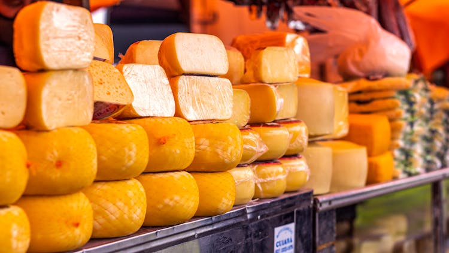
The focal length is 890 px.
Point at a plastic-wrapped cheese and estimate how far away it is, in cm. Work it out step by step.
Pixel: (59, 160)
Opposite edges: (28, 163), (96, 157)
Size in pixels = √((96 - 28)² + (163 - 157)²) = 68 px
Actual size ≈ 13.1 cm
Distance = focal length · actual size / size in pixels = 890 · 13.1 / 68 = 171.5 cm
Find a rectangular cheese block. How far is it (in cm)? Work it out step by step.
Pixel: (193, 54)
Opposite edges: (158, 53), (227, 57)
Size in pixels = √((227 - 158)² + (57 - 53)²) = 69 px
Actual size ≈ 16.0 cm
Distance = focal length · actual size / size in pixels = 890 · 16.0 / 69 = 206.4 cm
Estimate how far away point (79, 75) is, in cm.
175.5
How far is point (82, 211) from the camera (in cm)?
174.3
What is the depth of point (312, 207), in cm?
258.9
